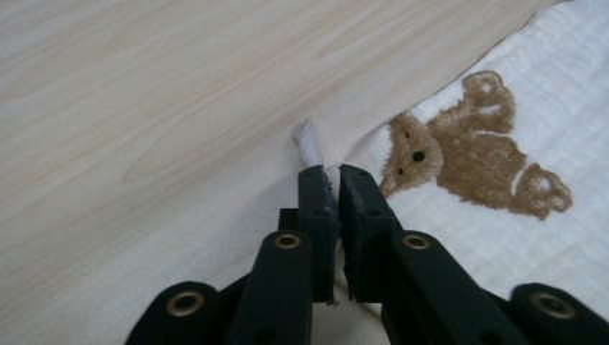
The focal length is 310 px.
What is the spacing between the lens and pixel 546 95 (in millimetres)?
140

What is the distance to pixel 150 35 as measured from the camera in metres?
0.151

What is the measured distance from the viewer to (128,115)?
0.131m

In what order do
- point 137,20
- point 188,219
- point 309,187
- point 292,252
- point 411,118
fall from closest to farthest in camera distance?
point 292,252 → point 309,187 → point 188,219 → point 411,118 → point 137,20

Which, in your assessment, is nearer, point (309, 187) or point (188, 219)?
point (309, 187)

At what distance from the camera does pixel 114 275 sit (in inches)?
4.10

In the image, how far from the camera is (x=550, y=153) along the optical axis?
0.127 metres

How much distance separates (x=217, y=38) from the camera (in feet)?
0.497

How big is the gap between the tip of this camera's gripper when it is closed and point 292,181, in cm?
1.6

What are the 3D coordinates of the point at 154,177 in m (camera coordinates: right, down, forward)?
(-0.058, 0.002, 0.120)

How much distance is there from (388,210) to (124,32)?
15.4 cm

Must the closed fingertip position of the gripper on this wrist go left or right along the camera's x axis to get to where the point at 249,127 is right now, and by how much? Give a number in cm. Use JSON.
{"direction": "left", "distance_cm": 3.3}

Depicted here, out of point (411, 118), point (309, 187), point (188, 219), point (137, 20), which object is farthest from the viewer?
point (137, 20)

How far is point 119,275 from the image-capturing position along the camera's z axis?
104 millimetres

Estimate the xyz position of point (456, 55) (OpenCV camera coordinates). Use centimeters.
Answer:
(7.3, -5.7, 15.0)

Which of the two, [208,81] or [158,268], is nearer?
[158,268]

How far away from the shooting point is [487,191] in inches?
4.69

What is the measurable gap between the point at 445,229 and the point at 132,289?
0.110m

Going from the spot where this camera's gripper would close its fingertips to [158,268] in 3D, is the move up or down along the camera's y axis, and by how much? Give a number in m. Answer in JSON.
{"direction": "down", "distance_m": 0.025}

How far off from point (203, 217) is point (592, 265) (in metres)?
0.138

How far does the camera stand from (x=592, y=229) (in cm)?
11.3

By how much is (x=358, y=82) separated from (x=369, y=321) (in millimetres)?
98

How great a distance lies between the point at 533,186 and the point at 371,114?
69 millimetres

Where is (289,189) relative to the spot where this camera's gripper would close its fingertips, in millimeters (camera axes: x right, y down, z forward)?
(-15, -1, 5)

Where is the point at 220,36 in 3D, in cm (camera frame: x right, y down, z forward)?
(-4.1, -6.6, 15.2)
